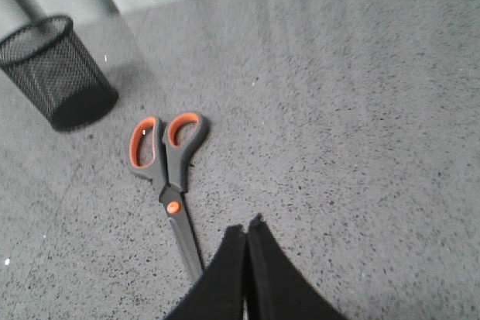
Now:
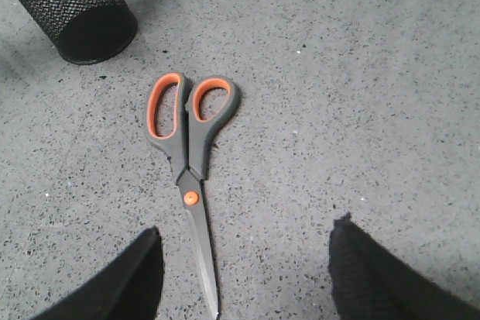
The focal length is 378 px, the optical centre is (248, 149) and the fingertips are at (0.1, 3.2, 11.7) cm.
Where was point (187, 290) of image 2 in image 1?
[178, 285]
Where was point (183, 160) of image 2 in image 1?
[164, 179]
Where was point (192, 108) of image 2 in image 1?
[167, 138]
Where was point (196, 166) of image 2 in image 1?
[175, 181]
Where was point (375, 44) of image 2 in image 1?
[313, 65]
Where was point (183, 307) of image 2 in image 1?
[175, 301]
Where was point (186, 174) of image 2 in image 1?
[168, 191]
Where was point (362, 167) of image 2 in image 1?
[318, 153]
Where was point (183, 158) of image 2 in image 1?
[163, 177]
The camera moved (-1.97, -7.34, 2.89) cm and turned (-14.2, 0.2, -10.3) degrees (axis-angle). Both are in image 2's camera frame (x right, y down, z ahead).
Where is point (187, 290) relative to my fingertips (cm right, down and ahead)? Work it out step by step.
In image 1: (178, 285)
Lens distortion: small
Corrected for the turn = (178, 285) rotated by (14.2, -0.2, 10.3) degrees = (166, 173)
Shift in y = 173 - 290 = -117 px
Pixels from centre = 173 - 149 = 24 px
Depth = (focal length · move down - pixels from centre · move ahead) / shift = (378 · (-7.34) - 24 · 2.89) / (-117) = (-2774.52 - 69.36) / (-117) = -2843.88 / (-117) = 24.3 cm
Right of the camera = (x - centre x) · depth / focal length = (187 - 248) · 24.3 / 378 = -3.9 cm
Down from the camera = (y - centre y) · depth / focal length = (290 - 149) · 24.3 / 378 = 9.1 cm
Offset = (right, down, depth) - fingertips = (-3.9, 9.1, 24.3) - (0.1, 3.2, 11.7) = (-4.0, 5.9, 12.6) cm
Between the fingers? no
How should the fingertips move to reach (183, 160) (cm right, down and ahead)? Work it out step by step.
In image 1: (164, 179)
Lens distortion: small
Corrected for the turn = (164, 179) rotated by (14.2, -0.2, 10.3) degrees = (166, 69)
Shift in y = 69 - 160 = -91 px
Pixels from centre = 69 - 149 = -80 px
Depth = (focal length · move down - pixels from centre · move ahead) / shift = (378 · (-7.34) - (-80) · 2.89) / (-91) = (-2774.52 - (-231.2)) / (-91) = -2543.32 / (-91) = 27.9 cm
Right of the camera = (x - centre x) · depth / focal length = (183 - 248) · 27.9 / 378 = -4.8 cm
Down from the camera = (y - centre y) · depth / focal length = (160 - 149) · 27.9 / 378 = 0.8 cm
Offset = (right, down, depth) - fingertips = (-4.8, 0.8, 27.9) - (0.1, 3.2, 11.7) = (-4.9, -2.4, 16.2) cm
Between the fingers? no
